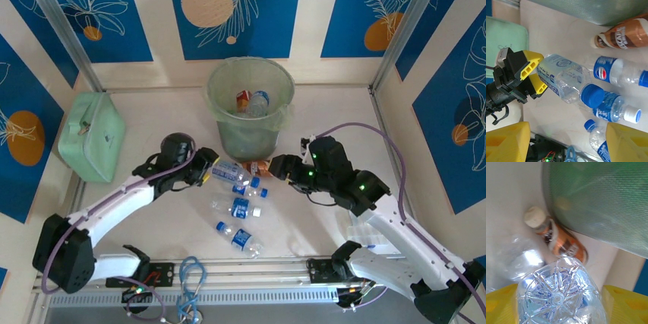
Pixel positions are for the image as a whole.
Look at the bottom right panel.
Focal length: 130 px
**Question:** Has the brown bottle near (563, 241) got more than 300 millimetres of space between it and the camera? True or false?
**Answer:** False.

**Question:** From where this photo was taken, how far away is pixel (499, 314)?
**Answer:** Approx. 5.9 centimetres.

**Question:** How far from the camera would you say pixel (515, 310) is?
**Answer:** Approx. 7.8 centimetres.

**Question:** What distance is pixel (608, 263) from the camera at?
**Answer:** Approx. 65.0 centimetres.

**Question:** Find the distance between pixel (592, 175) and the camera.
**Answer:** Approx. 15.9 centimetres.

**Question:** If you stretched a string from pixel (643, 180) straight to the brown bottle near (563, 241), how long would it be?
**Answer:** Approx. 14.3 centimetres.

